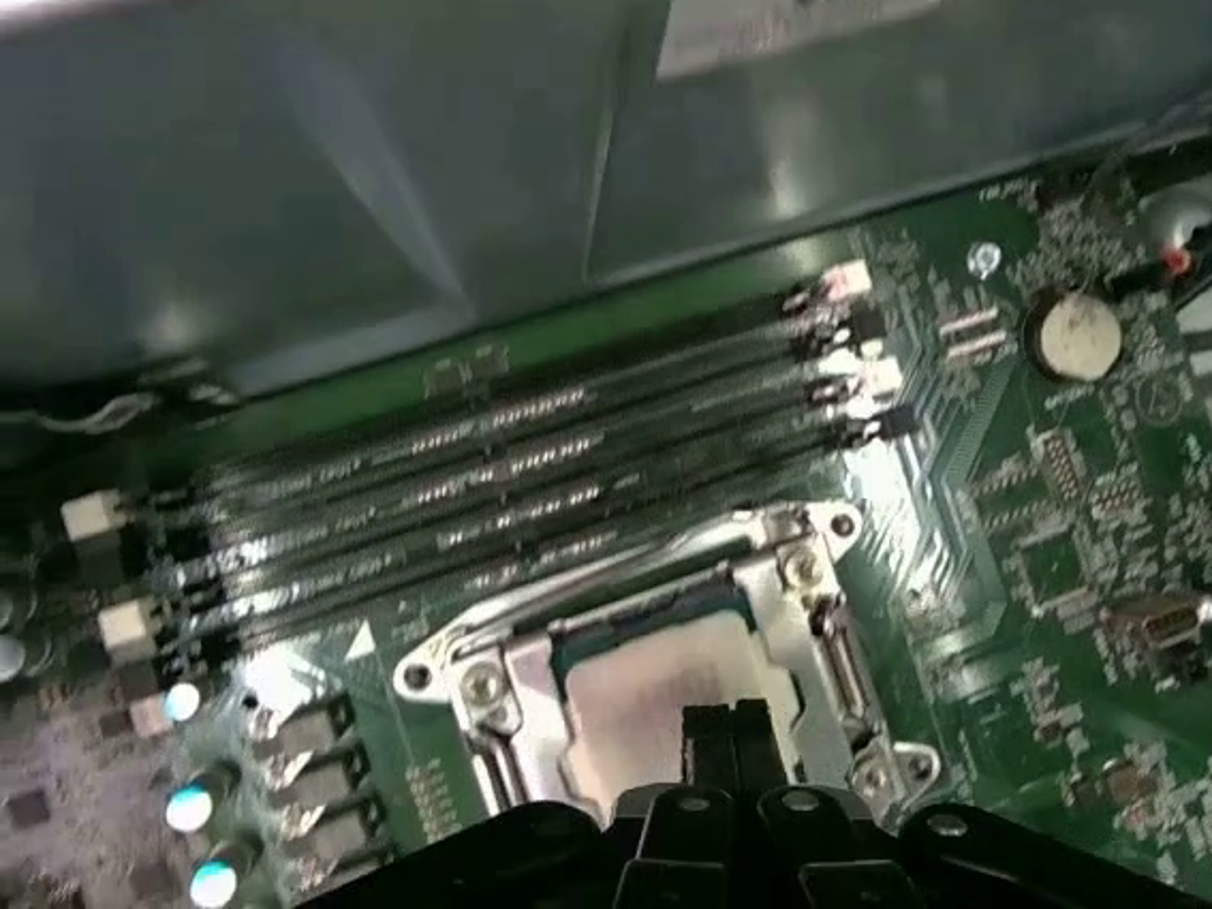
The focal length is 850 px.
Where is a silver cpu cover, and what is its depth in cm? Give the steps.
Pixel: (567, 674)
Endpoints: (477, 770), (861, 649)
Span in pixels = √((861 − 477)² + (770 − 649)²) = 403 px
Real span ≈ 8.2 cm
Depth = focal length × real span ÷ span in pixels = 850 × 8.2 ÷ 403 = 17.3 cm
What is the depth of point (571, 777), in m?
0.169
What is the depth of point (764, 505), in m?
0.182
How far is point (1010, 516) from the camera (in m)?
0.193
